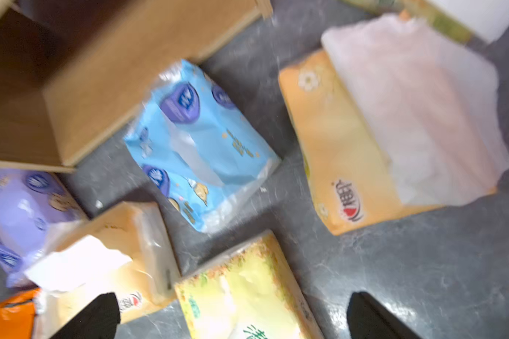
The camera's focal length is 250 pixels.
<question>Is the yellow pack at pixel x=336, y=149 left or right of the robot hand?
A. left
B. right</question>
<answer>B. right</answer>
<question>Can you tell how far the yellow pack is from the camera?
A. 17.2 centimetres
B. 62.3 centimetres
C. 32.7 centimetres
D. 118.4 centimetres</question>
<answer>A. 17.2 centimetres</answer>
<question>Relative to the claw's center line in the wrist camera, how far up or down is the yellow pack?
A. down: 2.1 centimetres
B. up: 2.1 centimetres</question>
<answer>B. up: 2.1 centimetres</answer>
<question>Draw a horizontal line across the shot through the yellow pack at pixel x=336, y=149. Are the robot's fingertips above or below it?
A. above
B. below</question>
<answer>B. below</answer>
